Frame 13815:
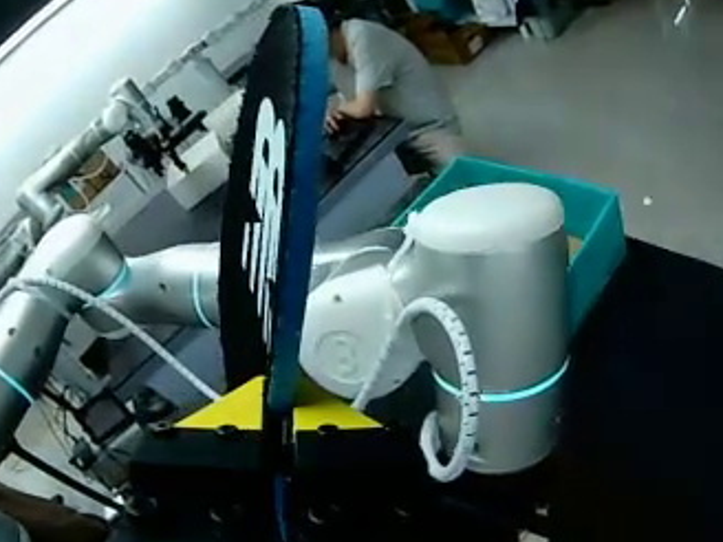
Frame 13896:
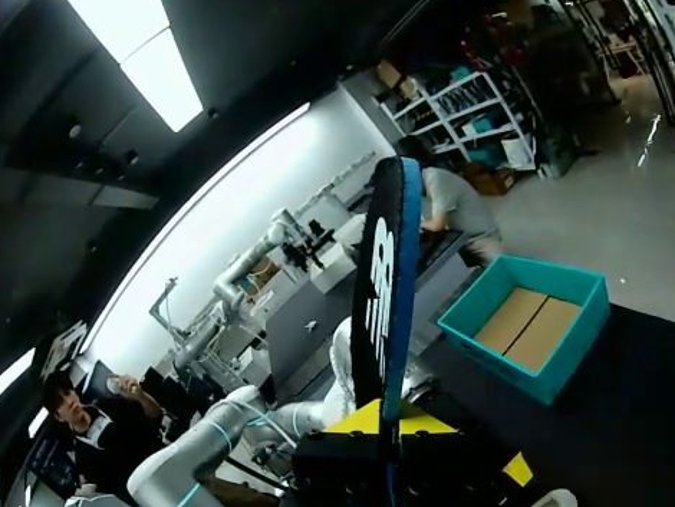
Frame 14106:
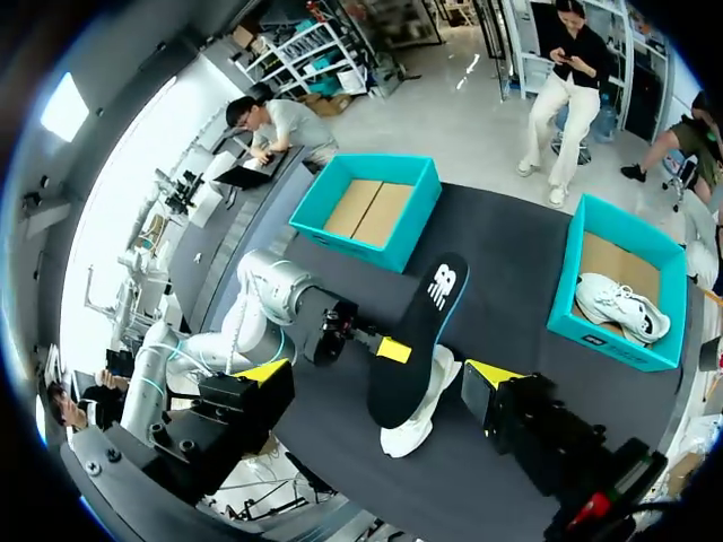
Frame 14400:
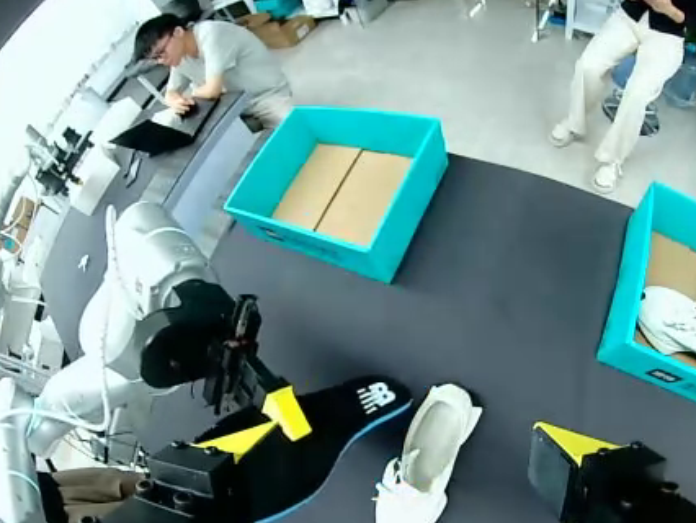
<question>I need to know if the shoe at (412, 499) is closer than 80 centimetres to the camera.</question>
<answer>yes</answer>
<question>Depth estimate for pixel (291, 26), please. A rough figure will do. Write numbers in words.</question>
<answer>two hundred seventy-eight centimetres</answer>
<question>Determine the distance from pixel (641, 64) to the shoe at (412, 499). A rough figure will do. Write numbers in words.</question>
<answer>one hundred sixty-seven centimetres</answer>
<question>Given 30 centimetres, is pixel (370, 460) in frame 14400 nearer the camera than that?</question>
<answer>no</answer>
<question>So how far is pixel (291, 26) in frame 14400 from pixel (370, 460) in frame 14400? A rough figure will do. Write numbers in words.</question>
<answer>three hundred fifty-five centimetres</answer>
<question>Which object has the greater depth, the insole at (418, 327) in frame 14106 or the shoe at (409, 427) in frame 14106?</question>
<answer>the shoe</answer>
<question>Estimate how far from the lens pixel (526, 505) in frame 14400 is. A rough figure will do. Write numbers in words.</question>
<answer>thirty-nine centimetres</answer>
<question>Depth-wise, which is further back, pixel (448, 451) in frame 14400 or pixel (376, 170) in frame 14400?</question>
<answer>pixel (376, 170) in frame 14400</answer>
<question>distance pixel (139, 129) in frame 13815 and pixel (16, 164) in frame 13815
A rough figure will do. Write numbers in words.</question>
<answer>three hundred twenty-six centimetres</answer>
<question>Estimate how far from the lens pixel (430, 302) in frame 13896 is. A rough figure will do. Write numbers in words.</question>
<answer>one hundred forty-three centimetres</answer>
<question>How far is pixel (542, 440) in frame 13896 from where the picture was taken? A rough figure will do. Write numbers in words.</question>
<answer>forty-three centimetres</answer>
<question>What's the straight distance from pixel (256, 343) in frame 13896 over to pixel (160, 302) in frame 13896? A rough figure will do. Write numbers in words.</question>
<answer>two hundred forty-two centimetres</answer>
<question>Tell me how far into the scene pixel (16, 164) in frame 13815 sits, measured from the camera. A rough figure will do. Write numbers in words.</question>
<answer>three hundred forty-nine centimetres</answer>
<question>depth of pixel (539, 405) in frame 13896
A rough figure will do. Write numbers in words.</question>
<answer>fifty centimetres</answer>
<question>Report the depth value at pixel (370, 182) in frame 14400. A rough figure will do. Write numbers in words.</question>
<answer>seventy-six centimetres</answer>
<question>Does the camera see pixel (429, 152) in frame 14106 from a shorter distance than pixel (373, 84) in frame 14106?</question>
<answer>yes</answer>
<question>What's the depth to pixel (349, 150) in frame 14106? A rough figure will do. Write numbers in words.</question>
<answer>two hundred twenty-seven centimetres</answer>
